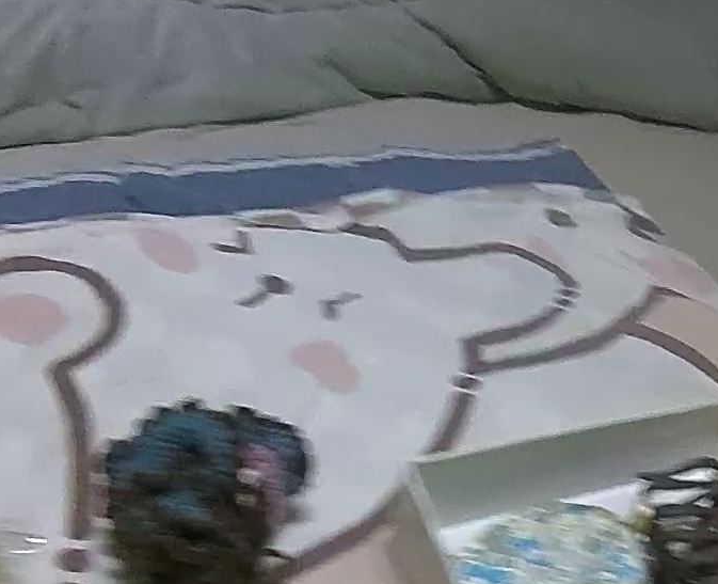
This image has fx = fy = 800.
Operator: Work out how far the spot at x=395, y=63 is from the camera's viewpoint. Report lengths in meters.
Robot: 0.770 m.
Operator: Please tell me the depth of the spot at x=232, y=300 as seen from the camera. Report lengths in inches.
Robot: 18.4 in.
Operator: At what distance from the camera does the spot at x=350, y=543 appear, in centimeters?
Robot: 34.6 cm.
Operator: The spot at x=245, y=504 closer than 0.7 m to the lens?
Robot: Yes.
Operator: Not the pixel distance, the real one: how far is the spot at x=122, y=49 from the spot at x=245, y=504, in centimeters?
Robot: 47.8 cm.
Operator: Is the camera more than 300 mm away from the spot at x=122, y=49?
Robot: Yes.
